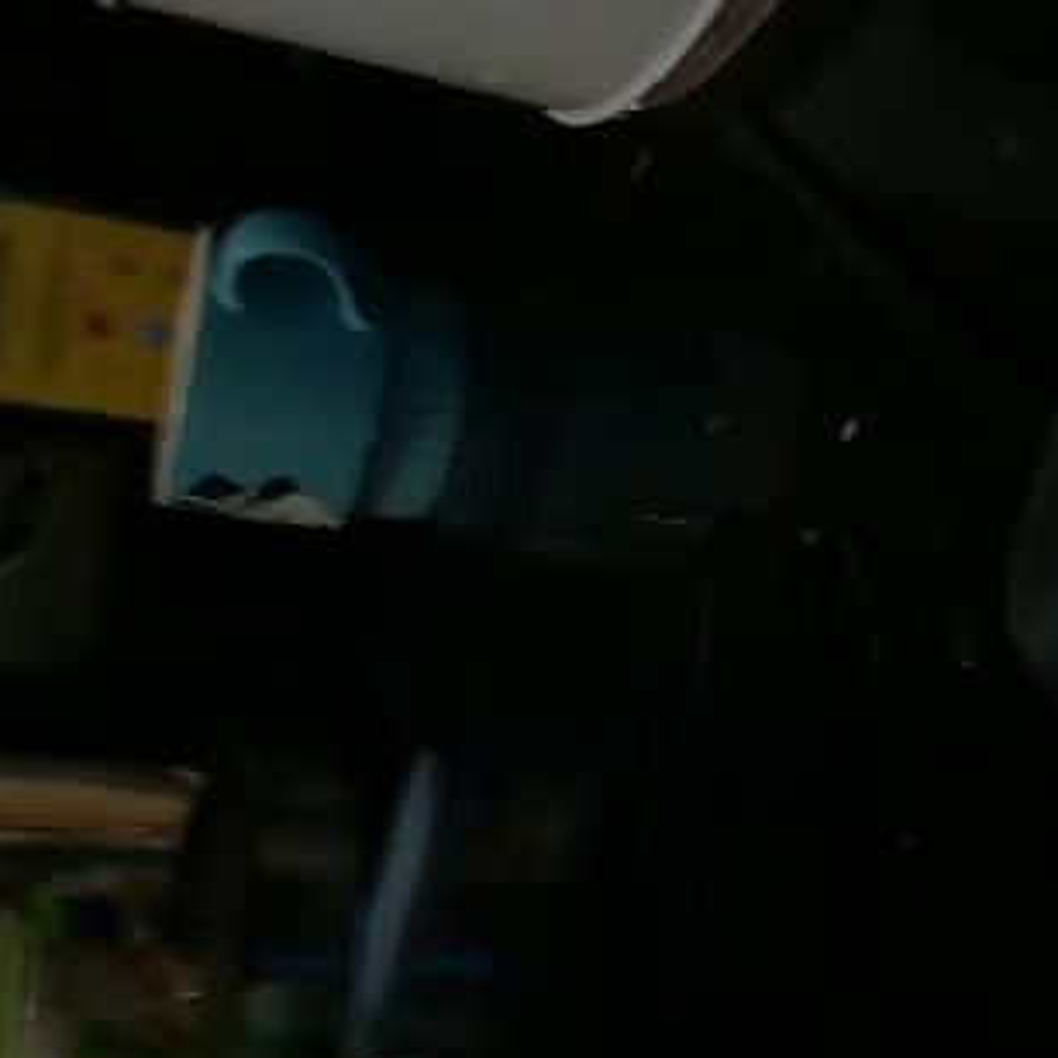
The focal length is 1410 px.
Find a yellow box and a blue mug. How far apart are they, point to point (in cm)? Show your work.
Yellow box: pixel (70, 298), depth ≈ 50.8 cm
Blue mug: pixel (301, 411), depth ≈ 41.2 cm
Offset across the image ≈ 11.6 cm
Depth offset = 50.8 − 41.2 = 9.6 cm
Total distance = √(offset across the image² + depth offset²) = √(11.6² + 9.6²) = 15.1 cm
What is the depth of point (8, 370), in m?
0.512
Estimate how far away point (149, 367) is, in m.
0.524
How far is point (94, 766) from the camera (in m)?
0.528
